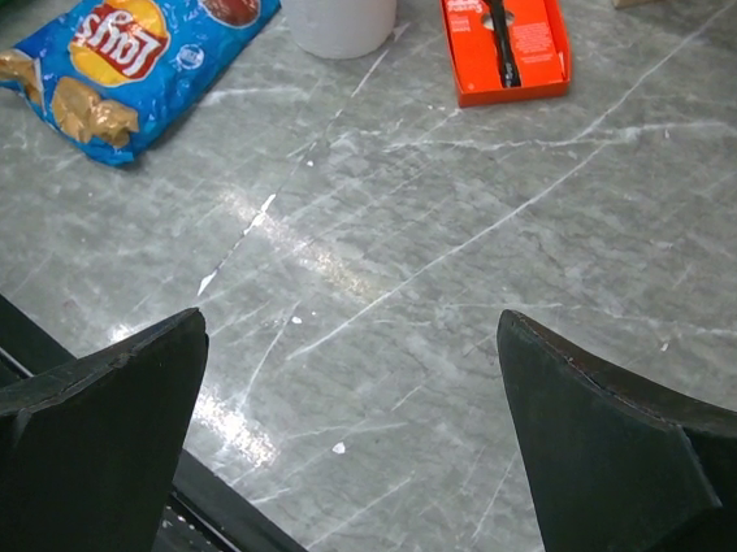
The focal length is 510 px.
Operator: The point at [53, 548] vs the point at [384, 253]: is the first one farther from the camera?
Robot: no
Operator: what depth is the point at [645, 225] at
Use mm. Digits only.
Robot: 420
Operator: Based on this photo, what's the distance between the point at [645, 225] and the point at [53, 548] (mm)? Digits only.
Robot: 447
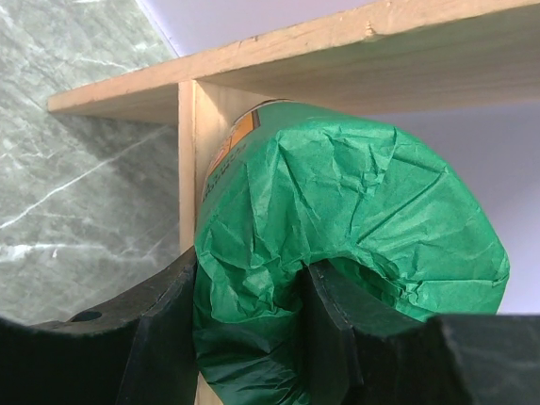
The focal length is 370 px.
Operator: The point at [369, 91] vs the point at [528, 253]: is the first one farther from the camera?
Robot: no
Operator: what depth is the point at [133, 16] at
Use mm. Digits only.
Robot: 403
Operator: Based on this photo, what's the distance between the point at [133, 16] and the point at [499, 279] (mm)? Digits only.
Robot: 429
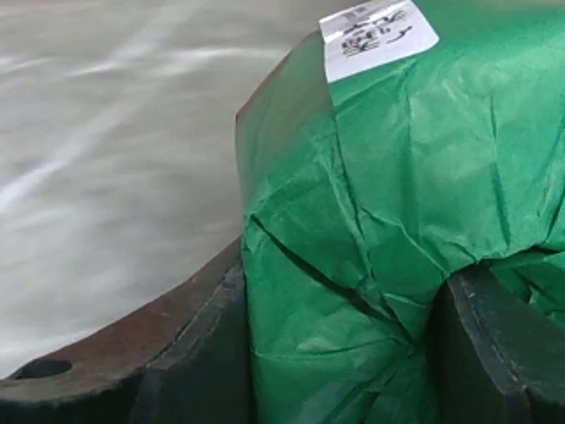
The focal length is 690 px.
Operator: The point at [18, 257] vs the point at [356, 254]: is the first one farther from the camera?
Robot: yes
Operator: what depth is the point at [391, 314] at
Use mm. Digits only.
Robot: 115
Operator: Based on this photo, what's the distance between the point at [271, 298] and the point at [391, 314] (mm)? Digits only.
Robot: 20
